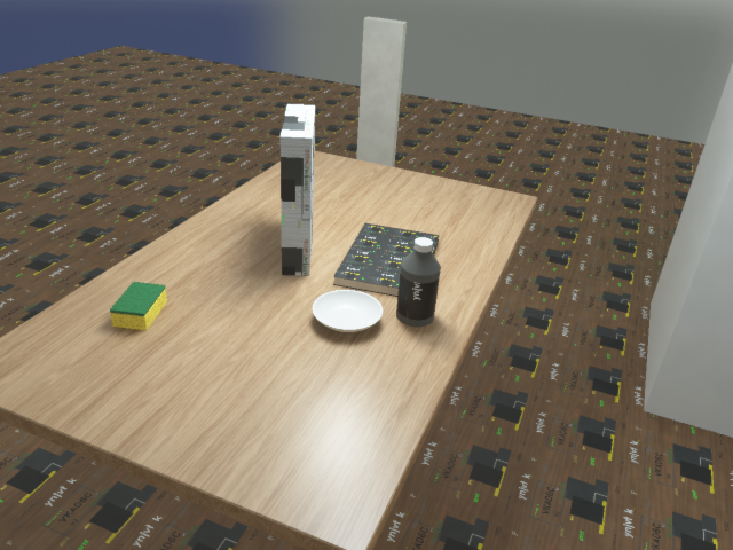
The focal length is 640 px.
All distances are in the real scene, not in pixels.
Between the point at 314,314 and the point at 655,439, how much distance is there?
150.2 cm

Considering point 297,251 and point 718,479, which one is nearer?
point 297,251

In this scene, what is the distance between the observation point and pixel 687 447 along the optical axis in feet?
6.79

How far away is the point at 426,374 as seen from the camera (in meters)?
1.02

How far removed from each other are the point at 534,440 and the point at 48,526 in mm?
1425

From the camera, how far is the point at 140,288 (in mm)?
1125

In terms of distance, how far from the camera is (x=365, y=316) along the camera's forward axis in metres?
1.15

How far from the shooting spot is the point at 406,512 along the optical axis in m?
1.79

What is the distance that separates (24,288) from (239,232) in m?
1.67

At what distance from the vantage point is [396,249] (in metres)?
1.34

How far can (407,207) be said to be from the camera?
156.3cm

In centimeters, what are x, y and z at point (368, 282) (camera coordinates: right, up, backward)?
(0.3, -1.4, -121.8)

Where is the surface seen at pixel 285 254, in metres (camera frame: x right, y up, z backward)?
(-0.155, 0.039, -1.235)

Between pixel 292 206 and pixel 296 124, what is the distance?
0.493 feet

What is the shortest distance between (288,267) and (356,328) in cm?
24.3

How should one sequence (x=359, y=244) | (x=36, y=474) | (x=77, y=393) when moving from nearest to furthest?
1. (x=77, y=393)
2. (x=359, y=244)
3. (x=36, y=474)

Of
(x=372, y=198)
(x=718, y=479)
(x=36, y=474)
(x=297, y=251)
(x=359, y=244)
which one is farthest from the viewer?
(x=718, y=479)

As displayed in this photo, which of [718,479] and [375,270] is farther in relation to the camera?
[718,479]

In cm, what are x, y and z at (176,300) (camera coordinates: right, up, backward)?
(-34.3, -4.7, -116.2)

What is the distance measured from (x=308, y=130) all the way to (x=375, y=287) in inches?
12.39

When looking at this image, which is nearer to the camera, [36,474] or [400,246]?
[400,246]

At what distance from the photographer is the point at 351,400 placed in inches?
37.87

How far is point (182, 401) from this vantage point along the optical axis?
93.9 centimetres
